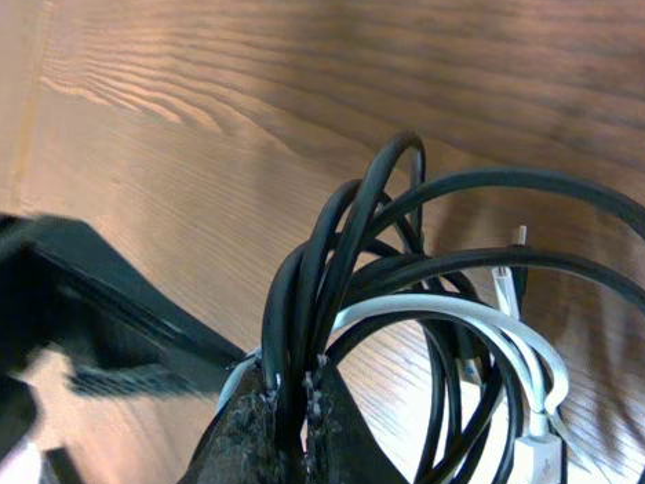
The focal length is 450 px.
Of pixel (155, 217) and pixel (283, 389), which has the smaller depth? Tell me briefly.
Answer:
Looks like pixel (283, 389).
Report the depth value at pixel (128, 273). Tell me briefly.
Answer:
Around 13.6 cm.
Give me the range from the camera to pixel (495, 406). Answer in a sentence.
Answer:
I'd estimate 15.6 cm.
Along the viewing direction, how far away is pixel (208, 316)? Tell me briefly.
Answer:
About 32.2 cm from the camera.
